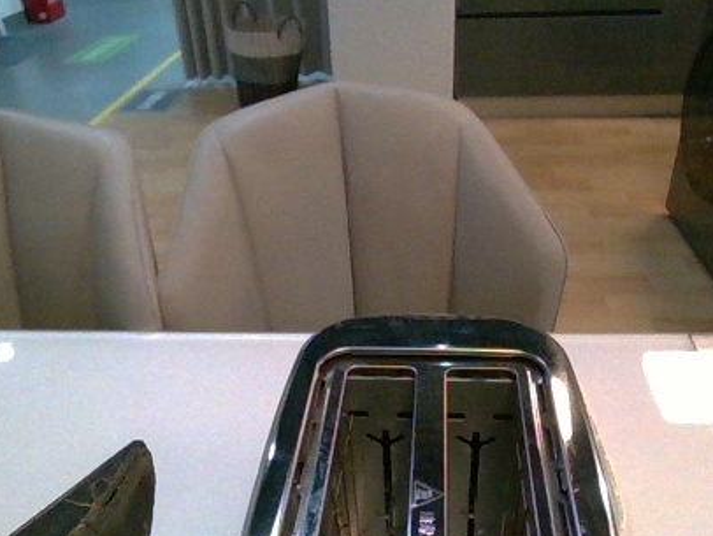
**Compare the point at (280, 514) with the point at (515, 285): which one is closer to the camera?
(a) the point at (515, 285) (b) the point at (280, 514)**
b

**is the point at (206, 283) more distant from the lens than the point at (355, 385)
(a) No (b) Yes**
b

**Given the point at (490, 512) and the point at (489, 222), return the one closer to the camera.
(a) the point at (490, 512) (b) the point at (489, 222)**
a

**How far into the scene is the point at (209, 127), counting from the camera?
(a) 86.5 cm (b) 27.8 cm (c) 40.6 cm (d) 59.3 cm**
a

